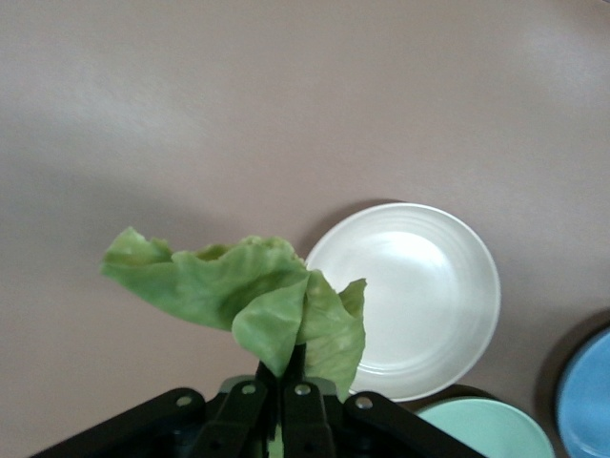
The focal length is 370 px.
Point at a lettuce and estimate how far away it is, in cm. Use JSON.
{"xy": [248, 301], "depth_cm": 14.0}
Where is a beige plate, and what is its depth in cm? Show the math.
Pixel: (419, 297)
Endpoints: (379, 205), (445, 387)
Size in the image = sqrt((445 - 379)**2 + (387 - 205)**2) = 194 px
Actual size ~ 19.6 cm
Distance from the camera = focal length * actual size / size in the image = 370 * 19.6 / 194 = 37.4 cm
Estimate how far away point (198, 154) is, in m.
0.342
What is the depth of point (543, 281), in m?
0.382
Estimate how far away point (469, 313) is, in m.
0.368
